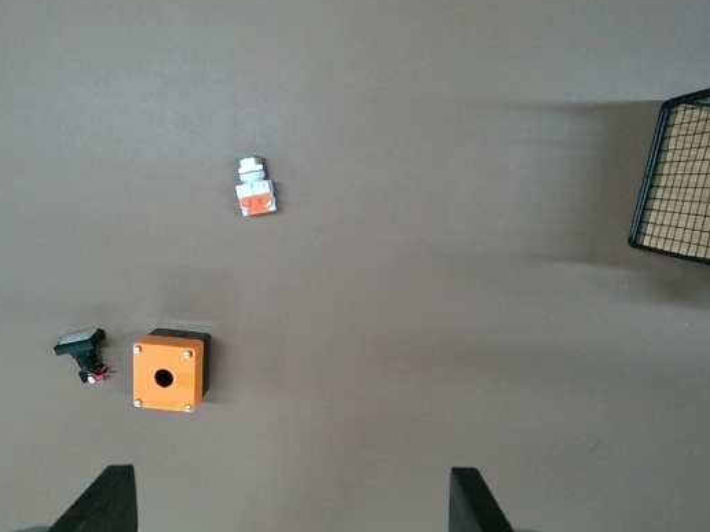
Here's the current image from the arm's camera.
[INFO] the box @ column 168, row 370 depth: 581 mm
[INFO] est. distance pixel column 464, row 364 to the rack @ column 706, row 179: 309 mm
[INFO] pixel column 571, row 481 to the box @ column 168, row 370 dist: 510 mm
